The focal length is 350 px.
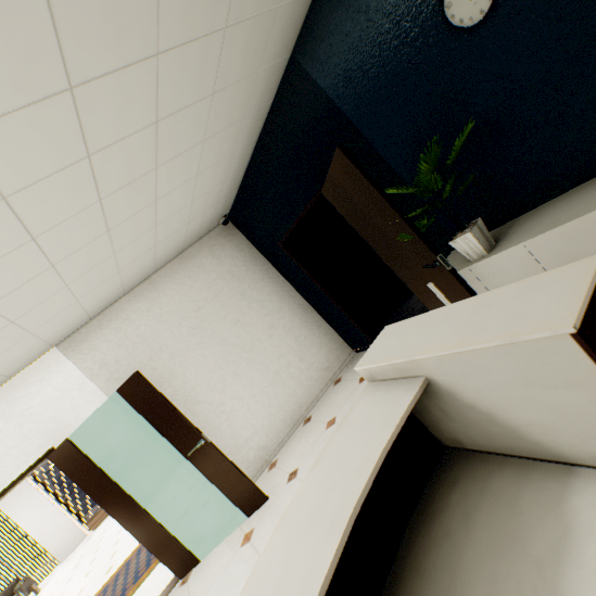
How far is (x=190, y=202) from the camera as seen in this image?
3.86m

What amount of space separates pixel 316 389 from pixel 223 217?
9.72 ft

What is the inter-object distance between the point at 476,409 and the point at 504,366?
271 mm

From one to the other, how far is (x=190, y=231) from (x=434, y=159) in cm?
337

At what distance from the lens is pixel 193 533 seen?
13.8 ft

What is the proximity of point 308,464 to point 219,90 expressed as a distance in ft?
12.1

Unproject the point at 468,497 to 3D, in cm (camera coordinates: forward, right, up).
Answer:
(112, 56, -66)

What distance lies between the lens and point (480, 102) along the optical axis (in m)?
2.30

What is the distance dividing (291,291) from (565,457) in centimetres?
475

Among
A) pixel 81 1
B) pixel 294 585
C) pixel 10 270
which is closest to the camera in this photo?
pixel 294 585

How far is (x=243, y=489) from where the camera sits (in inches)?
153

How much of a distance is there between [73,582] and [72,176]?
1016 centimetres

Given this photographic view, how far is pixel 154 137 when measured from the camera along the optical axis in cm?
244

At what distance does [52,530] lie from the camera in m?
11.7

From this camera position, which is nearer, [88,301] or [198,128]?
[198,128]

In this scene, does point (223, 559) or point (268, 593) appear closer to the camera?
point (268, 593)

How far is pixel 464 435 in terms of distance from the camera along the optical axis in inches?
48.5

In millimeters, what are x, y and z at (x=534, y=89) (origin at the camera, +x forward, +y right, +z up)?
(2075, 1415, 1243)

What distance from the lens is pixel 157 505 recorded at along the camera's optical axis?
163 inches

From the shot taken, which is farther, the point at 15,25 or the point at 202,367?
the point at 202,367

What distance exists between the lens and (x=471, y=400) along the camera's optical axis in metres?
1.06

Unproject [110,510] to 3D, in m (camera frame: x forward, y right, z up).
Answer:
(3.90, -2.11, -2.40)

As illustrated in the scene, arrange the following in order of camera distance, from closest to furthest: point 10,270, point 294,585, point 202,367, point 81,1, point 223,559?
point 294,585 → point 81,1 → point 10,270 → point 223,559 → point 202,367
